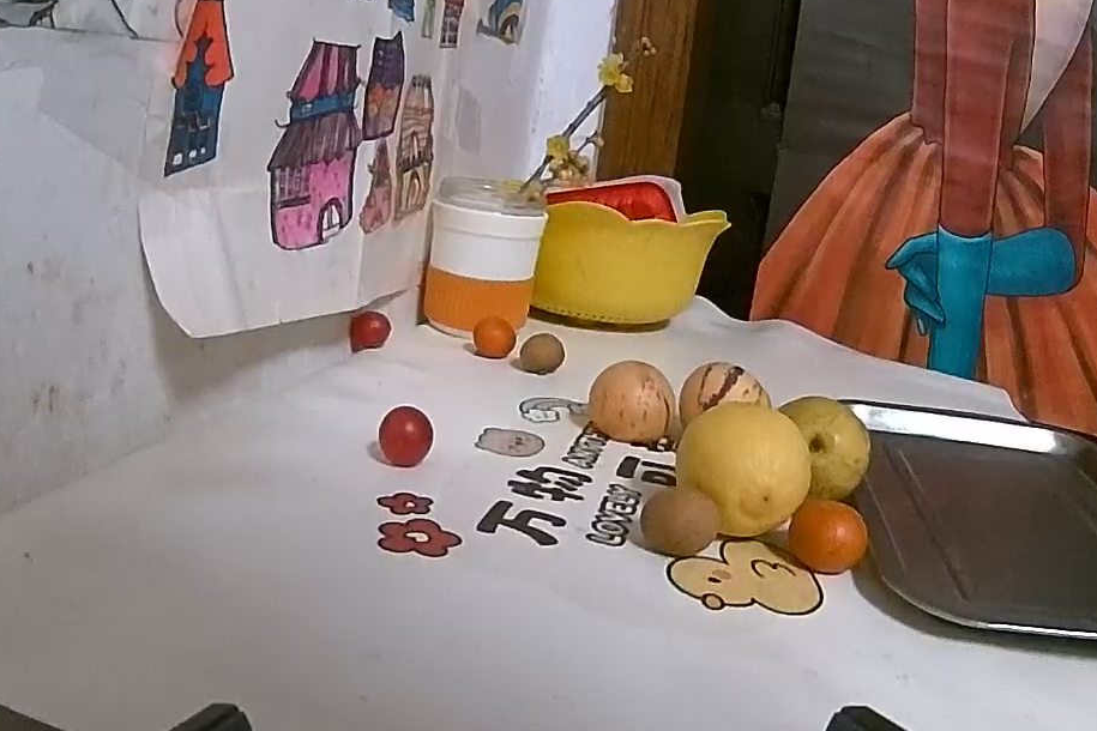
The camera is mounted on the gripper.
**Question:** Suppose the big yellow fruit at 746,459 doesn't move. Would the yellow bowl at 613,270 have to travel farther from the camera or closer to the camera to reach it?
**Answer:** Closer

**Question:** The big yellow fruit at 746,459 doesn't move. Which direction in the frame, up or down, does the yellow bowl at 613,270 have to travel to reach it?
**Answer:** Down

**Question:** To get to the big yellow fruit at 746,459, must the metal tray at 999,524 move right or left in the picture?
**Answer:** Left

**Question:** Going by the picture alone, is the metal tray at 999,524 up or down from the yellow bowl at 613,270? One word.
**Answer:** Down

